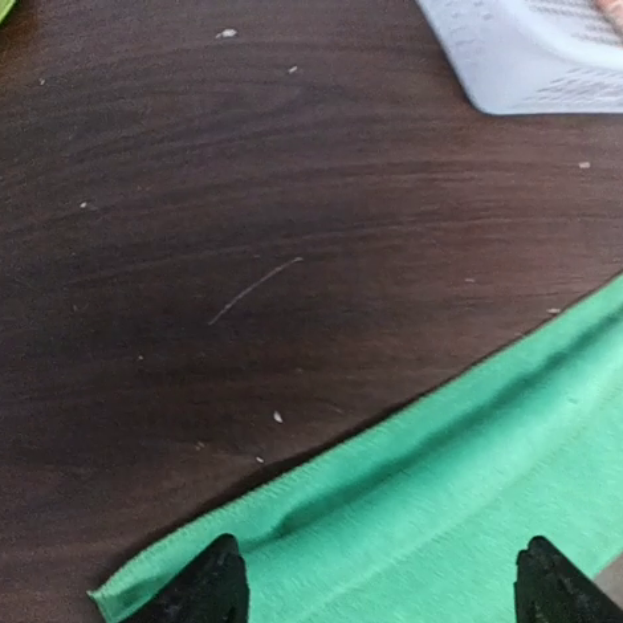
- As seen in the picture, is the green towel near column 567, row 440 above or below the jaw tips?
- Above.
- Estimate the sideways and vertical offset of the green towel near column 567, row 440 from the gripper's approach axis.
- 10.1 cm to the right, 5.9 cm down.
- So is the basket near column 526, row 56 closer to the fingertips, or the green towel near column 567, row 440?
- The green towel.
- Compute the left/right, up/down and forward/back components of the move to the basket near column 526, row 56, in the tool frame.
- 7.0 cm to the right, 13.4 cm up, 15.6 cm forward.
